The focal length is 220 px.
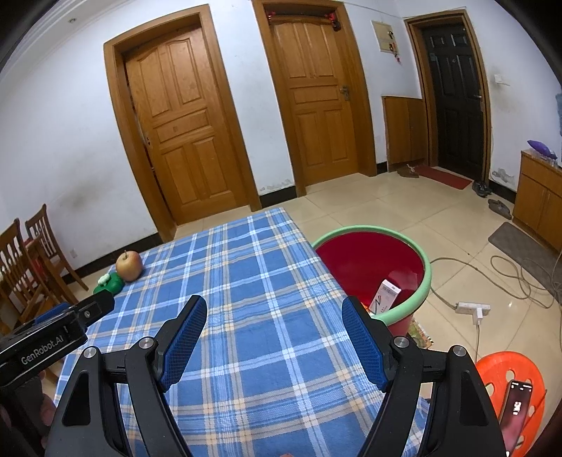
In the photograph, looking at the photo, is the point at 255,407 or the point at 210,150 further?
the point at 210,150

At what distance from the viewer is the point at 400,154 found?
2.10 metres

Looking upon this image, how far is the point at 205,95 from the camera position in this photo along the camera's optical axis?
153.1 centimetres

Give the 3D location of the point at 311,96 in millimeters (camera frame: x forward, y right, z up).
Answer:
(1778, 347, 1414)

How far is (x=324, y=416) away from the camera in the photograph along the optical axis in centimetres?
15.3

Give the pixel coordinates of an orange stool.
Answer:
(495, 375)

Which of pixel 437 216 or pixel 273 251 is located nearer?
pixel 273 251

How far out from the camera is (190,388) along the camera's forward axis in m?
0.20

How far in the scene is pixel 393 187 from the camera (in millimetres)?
1812

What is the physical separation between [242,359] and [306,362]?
75mm

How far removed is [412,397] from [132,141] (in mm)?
2001

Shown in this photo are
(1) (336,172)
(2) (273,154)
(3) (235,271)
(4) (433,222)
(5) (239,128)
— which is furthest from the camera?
(1) (336,172)

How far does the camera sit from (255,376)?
0.21 meters

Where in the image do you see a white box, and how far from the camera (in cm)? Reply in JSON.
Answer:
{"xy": [385, 297], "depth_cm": 44.9}

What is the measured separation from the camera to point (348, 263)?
0.48m

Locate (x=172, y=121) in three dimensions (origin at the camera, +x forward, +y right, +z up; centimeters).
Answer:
(159.5, -93.6, 107.5)

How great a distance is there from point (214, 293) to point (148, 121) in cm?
199.4

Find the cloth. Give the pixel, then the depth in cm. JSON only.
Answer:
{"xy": [245, 281], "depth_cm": 35.2}

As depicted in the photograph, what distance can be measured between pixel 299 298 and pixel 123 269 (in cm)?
38.7

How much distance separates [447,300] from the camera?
735 mm

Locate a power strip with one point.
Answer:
[472, 308]
